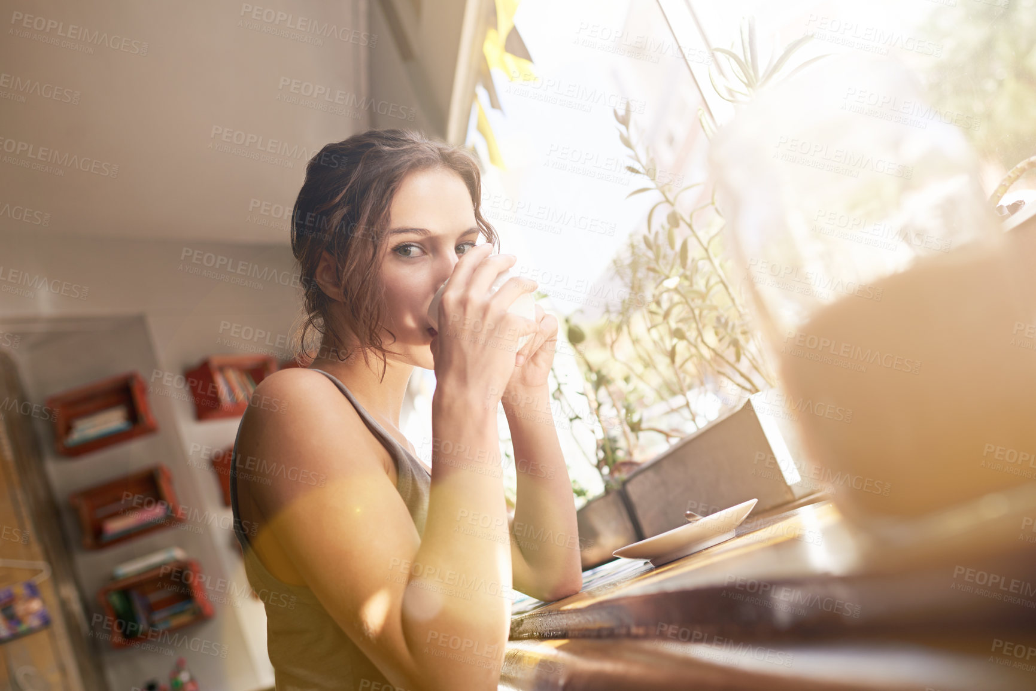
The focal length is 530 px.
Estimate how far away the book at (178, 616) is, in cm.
247.1
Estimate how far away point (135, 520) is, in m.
2.48
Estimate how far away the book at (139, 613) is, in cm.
242.8
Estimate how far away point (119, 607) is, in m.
2.41
